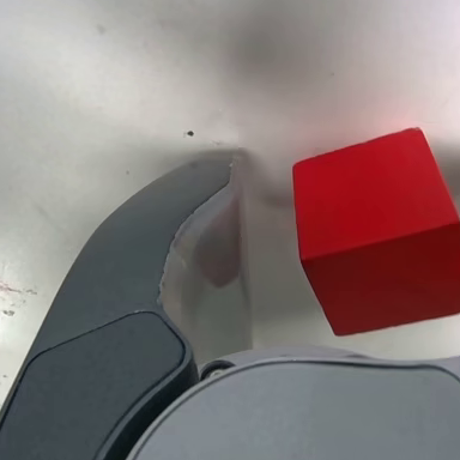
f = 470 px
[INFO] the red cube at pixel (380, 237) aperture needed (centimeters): 3.8
